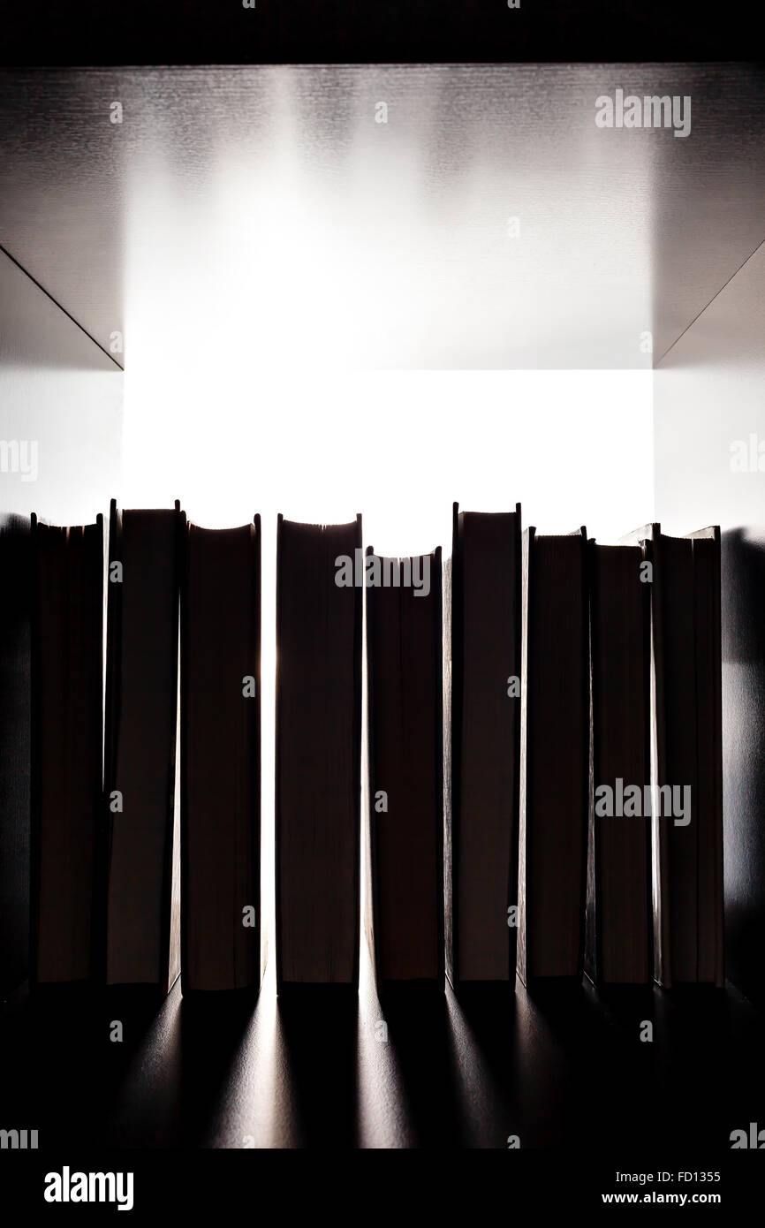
What's the end-to-end length of the book at (144, 746) (m)? Answer in JSON.
=> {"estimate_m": 0.21}
Jaw opening for the book at (144, 746) (m)? Answer in JSON.
=> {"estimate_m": 0.03}
